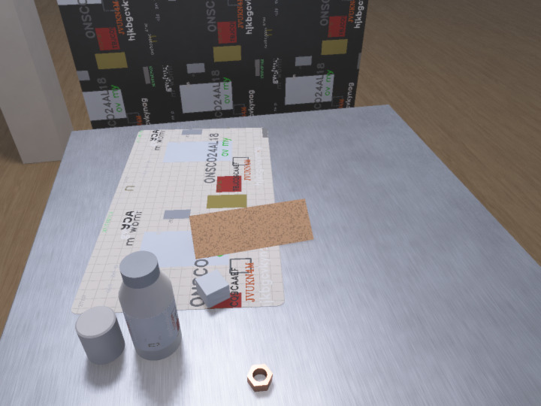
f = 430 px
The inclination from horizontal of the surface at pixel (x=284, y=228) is 37°.
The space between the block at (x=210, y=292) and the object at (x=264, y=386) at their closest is 0.08 m.
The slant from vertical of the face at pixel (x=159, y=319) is 0°.
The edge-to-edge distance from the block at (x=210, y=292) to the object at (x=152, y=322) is 0.03 m.
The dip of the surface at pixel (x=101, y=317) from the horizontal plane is 0°.
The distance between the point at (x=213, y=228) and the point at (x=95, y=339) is 0.18 m.
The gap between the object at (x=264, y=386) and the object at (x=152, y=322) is 0.07 m.
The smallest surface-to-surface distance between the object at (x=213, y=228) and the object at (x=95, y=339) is 0.12 m.
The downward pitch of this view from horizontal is 38°.
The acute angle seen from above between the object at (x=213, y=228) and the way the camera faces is 76°.
